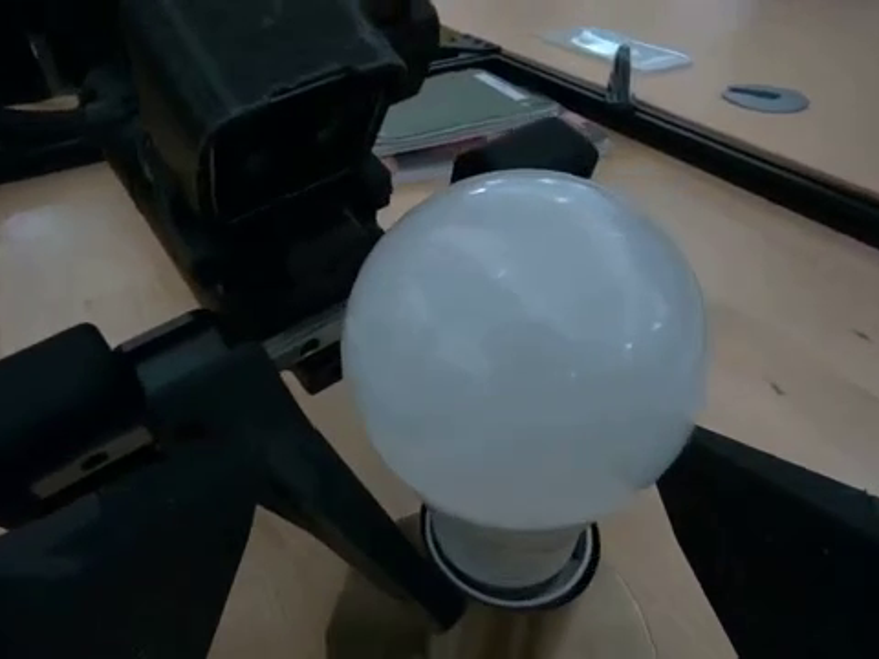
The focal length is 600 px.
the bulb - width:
54 millimeters
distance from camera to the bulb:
80 millimeters
